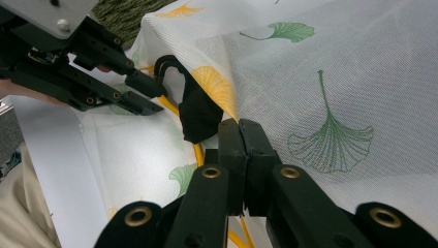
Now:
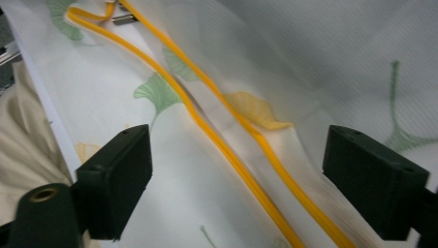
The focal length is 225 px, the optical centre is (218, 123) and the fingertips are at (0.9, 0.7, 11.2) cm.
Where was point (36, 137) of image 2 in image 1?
[36, 215]
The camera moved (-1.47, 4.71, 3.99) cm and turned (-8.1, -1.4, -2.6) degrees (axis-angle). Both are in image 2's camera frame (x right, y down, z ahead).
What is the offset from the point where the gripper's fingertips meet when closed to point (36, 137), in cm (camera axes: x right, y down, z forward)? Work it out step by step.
Same point in image 1: (36, 215)
Lens distortion: small
Corrected for the turn = (36, 215) rotated by (8.1, 1.4, 2.6) degrees = (49, 171)
Shift in y = 171 - 137 = 34 px
Pixels from centre = 171 - 123 = 48 px
Depth = (focal length · move down - pixels from centre · move ahead) / shift = (225 · 4.71 - 48 · 3.99) / 34 = (1059.75 - 191.52) / 34 = 868.23 / 34 = 25.5 cm
Right of the camera ≈ -20.8 cm
Down from the camera ≈ 1.6 cm
Offset = (right, down, depth) - fingertips = (-20.8, 1.6, 25.5) - (0.9, 0.7, 11.2) = (-21.7, 0.9, 14.3) cm
Would the fingertips close on that exact spot? no
